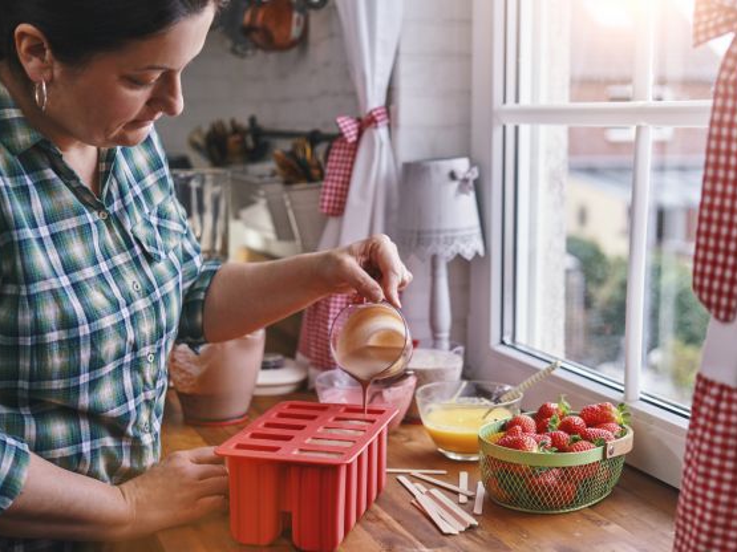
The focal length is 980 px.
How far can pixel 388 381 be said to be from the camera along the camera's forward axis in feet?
5.46

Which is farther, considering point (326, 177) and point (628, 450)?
point (326, 177)

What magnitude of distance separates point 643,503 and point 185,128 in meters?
2.39

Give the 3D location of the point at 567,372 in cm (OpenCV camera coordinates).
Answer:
(34, 16, 167)

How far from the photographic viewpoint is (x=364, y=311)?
55.9 inches

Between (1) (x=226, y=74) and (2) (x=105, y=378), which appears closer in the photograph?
(2) (x=105, y=378)

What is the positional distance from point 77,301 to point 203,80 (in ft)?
7.21

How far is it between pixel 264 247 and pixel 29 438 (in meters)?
1.60

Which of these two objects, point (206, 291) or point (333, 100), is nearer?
point (206, 291)

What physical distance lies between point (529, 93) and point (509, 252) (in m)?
0.30

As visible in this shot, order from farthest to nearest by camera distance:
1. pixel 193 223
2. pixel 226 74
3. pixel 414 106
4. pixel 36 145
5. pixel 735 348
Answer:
pixel 226 74 > pixel 193 223 > pixel 414 106 > pixel 36 145 > pixel 735 348

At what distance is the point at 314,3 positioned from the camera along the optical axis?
89.2 inches

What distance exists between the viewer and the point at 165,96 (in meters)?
1.17

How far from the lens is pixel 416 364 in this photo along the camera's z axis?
1772 millimetres

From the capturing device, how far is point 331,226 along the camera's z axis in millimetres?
2015

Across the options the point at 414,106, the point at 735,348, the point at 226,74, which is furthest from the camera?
the point at 226,74

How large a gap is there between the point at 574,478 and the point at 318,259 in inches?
18.8

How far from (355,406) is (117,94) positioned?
0.55m

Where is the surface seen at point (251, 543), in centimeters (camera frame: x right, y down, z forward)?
(-15, 34, 124)

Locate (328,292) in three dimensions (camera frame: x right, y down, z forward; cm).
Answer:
(-6, 2, 146)

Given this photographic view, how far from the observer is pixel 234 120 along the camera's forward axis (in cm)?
297

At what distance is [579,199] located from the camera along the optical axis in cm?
1755

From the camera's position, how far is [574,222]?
57.9 ft
